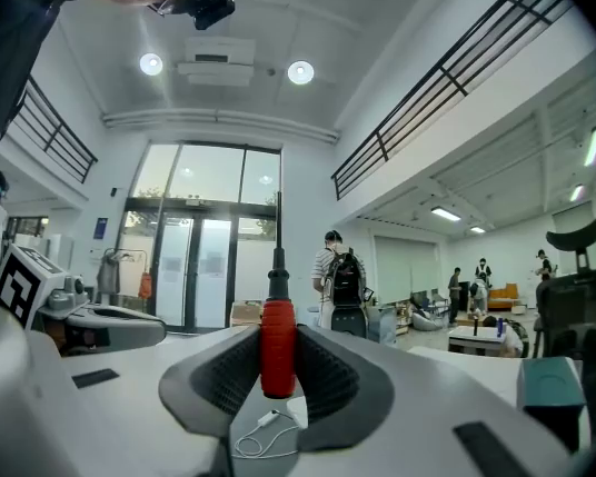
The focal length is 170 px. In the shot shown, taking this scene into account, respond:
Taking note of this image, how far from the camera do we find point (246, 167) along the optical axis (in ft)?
12.10

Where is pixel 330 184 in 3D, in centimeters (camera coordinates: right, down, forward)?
(81.5, -133.1, 399.8)

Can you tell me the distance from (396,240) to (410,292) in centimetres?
162.3

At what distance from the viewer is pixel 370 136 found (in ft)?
9.11

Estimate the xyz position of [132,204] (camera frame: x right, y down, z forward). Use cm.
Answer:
(-348.1, -75.7, 255.9)

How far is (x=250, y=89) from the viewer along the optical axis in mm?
3138

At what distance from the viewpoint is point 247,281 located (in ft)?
10.33

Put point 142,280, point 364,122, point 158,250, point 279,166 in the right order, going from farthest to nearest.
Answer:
point 279,166 → point 364,122 → point 158,250 → point 142,280

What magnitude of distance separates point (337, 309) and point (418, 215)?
3.57 m

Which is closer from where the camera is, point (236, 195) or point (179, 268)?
point (179, 268)

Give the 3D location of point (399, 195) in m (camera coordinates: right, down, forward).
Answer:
(1.895, -0.799, 2.857)

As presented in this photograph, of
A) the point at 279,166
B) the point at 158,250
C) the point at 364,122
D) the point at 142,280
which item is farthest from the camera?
the point at 279,166

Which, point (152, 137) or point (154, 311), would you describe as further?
point (152, 137)

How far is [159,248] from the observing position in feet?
8.67

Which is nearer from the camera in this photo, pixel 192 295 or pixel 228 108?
pixel 192 295

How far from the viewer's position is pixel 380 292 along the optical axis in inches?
156.28

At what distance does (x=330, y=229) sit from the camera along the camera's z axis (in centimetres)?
371.5

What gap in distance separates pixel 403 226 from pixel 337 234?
152.52 inches

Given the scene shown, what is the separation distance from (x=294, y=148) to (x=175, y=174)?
2.91m

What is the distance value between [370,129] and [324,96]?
1641 mm

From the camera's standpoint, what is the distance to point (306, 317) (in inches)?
83.57

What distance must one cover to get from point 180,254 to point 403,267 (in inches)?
219.48

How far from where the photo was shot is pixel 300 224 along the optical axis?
350.9cm
